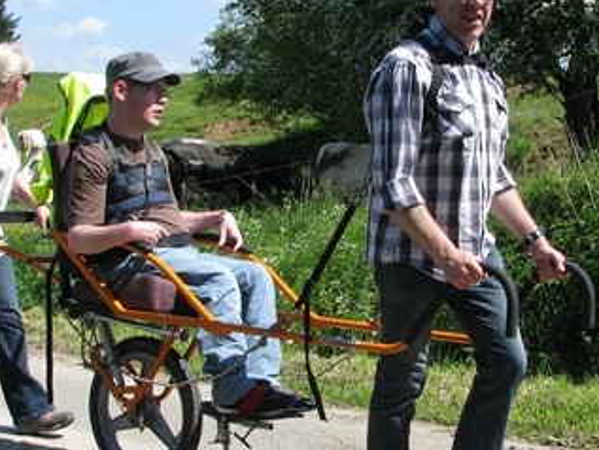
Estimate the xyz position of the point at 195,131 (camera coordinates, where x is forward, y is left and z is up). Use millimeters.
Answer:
(31066, 2965, 2676)

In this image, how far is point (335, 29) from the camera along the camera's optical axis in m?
16.4

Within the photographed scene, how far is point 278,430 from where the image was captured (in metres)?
6.11

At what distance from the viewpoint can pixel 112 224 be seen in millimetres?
4902

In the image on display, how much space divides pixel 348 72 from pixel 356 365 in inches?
414

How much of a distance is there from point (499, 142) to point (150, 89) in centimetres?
168

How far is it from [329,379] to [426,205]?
3284 mm

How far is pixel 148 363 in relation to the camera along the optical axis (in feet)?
17.3

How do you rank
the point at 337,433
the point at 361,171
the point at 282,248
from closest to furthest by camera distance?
the point at 337,433 → the point at 282,248 → the point at 361,171

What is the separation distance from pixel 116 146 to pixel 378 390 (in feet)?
5.66

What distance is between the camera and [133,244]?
15.9 ft

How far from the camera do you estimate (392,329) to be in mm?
4191

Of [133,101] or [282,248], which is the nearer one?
[133,101]

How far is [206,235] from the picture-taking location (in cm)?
537

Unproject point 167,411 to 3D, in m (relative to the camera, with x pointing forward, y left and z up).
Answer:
(5.26, 0.64, -0.90)

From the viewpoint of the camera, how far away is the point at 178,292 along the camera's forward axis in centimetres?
479

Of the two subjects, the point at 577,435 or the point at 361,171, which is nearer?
the point at 577,435

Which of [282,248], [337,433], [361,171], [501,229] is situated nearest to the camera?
[337,433]

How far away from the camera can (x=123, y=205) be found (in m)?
4.99

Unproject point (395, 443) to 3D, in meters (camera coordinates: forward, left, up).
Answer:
(4.28, -0.38, -0.87)

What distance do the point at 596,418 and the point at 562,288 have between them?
6.04 feet

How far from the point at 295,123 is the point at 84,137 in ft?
58.7
